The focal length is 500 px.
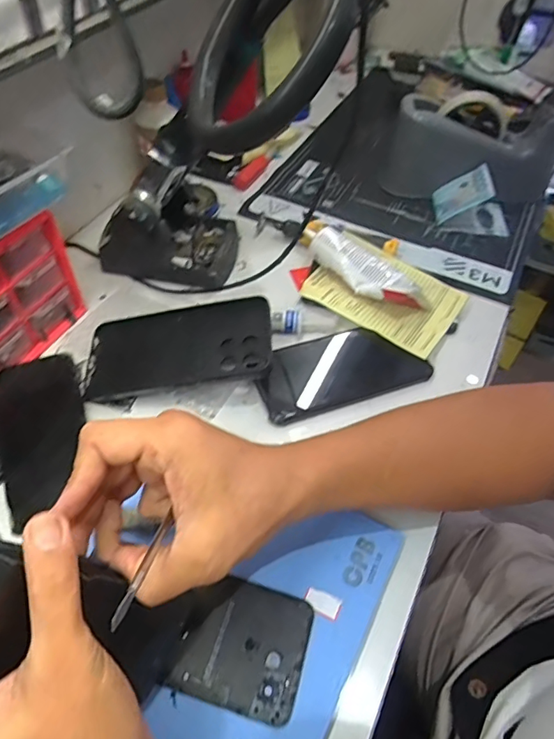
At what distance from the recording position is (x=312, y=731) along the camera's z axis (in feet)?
0.99

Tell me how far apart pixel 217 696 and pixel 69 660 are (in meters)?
0.13

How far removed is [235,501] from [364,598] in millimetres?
148

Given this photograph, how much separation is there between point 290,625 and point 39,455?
0.764 ft

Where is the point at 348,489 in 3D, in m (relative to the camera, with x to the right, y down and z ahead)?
(0.044, 0.073, 0.309)

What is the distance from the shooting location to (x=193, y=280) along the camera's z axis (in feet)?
1.74

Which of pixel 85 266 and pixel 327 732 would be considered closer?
pixel 327 732

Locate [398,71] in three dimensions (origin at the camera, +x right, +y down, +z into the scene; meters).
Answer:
(0.227, -0.558, 0.943)

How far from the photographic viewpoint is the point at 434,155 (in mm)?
656

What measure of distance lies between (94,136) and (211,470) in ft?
1.72

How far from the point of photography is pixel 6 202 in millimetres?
410

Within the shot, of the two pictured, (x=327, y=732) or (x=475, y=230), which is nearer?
(x=327, y=732)

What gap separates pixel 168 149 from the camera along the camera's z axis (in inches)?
18.01

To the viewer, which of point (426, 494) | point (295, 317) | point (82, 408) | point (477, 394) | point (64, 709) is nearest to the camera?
point (64, 709)

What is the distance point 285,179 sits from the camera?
0.71 metres

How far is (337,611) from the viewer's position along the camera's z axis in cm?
34.5

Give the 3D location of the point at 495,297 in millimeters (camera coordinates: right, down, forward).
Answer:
(244, -80, 562)

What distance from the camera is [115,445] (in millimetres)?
264

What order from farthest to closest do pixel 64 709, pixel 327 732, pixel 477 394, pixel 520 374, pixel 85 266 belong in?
pixel 520 374 > pixel 85 266 > pixel 477 394 > pixel 327 732 > pixel 64 709

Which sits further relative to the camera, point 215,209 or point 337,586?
point 215,209

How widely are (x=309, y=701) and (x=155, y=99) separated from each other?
0.61 metres

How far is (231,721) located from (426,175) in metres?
0.66

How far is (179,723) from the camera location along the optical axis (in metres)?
0.30
